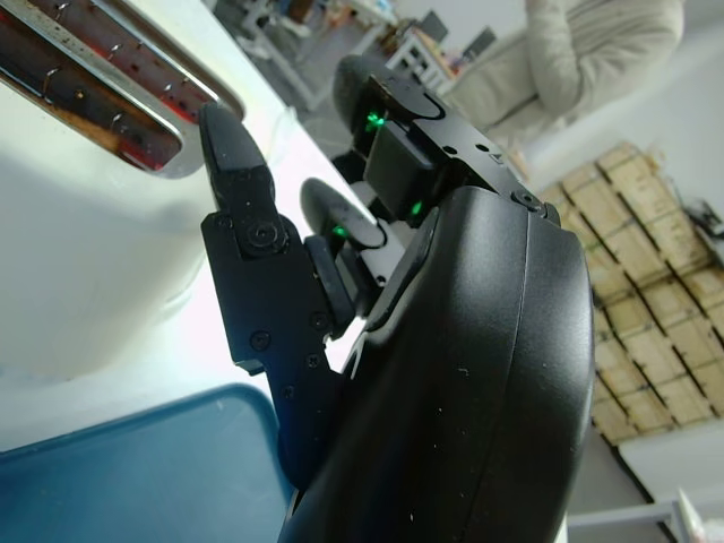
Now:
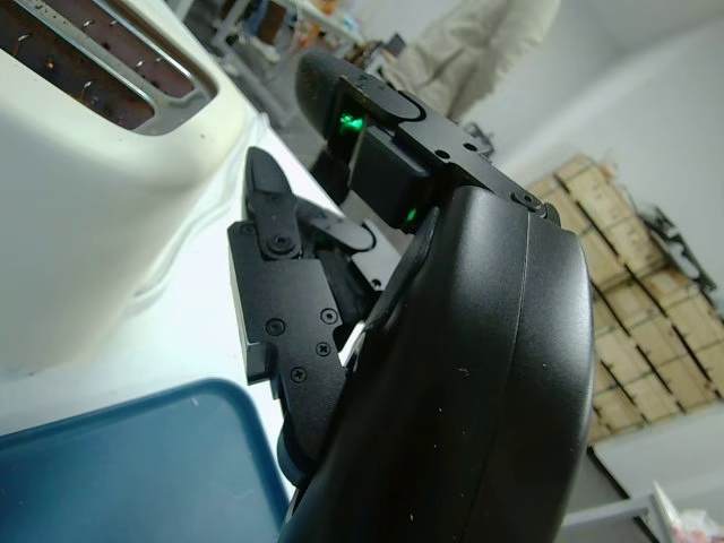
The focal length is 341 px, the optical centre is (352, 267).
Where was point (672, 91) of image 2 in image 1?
out of view
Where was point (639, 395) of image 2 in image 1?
[671, 397]
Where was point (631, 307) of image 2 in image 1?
[670, 305]
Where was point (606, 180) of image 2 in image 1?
[652, 171]
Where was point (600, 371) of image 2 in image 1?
[631, 371]
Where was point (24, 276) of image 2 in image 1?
[60, 303]
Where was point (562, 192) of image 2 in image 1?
[603, 183]
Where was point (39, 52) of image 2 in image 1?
[68, 84]
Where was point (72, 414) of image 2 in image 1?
[106, 417]
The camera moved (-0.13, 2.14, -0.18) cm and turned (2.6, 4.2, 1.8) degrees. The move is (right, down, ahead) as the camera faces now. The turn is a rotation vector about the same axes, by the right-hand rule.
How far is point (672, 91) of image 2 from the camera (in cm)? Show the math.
Same point in image 1: out of view, so can't triangulate
Depth: about 262.6 cm
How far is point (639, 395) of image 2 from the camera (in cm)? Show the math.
Same point in image 1: (671, 397)
Lens distortion: small
With the camera's turn undone = (671, 397) rotated by (-2.6, -4.2, -1.8) degrees = (636, 397)
Shift in x = 636 - 639 = -3 px, too small to triangulate
Depth: about 265.5 cm
